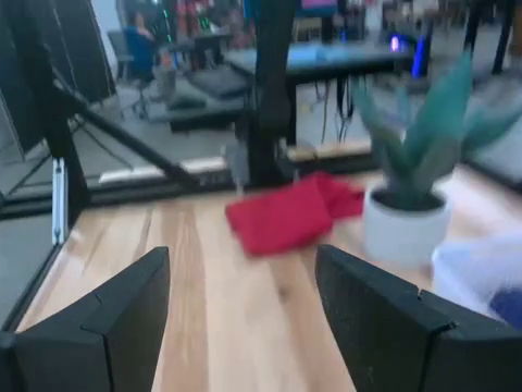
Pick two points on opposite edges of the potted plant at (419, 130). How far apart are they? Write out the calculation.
True size ≈ 23.7 cm
Opposite edges: (363, 221), (467, 53)
Size in the image = √((467 − 363)² + (221 − 53)²) = 198 px
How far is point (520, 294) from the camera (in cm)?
31.9
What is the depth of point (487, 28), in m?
4.163
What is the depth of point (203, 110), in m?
1.012
